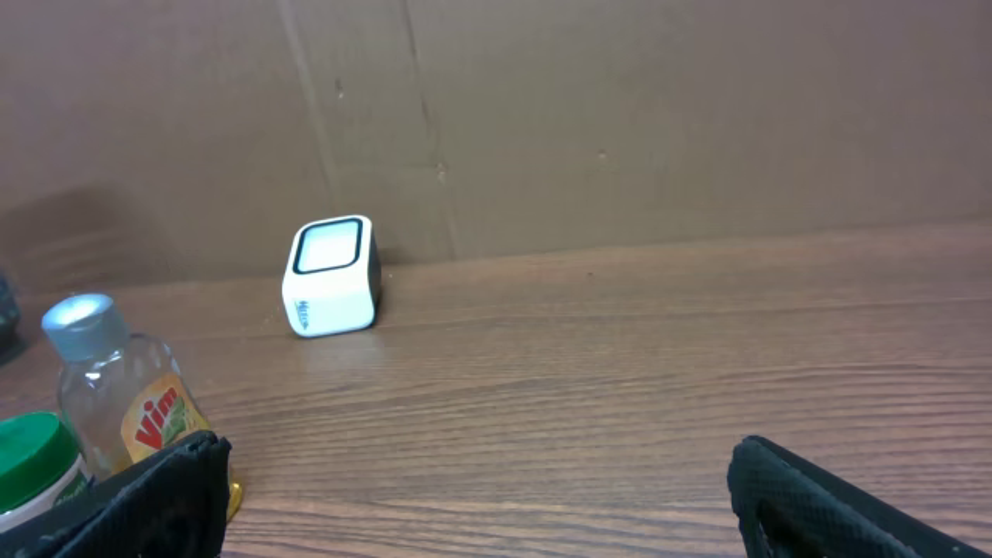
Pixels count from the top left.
Depth aside, aligning with the jar at (x=42, y=465) needs a move of 10.2 inches left and 5.8 inches down.
Along where the gripper points, the separation between its tips and the jar at (x=42, y=465) is 5.6 inches.
I need to move sideways to line up with the bottle at (x=129, y=408), and the move is 7.7 inches left.
The forward distance from the fingertips along the gripper's axis to the bottle at (x=129, y=408) is 5.6 inches.
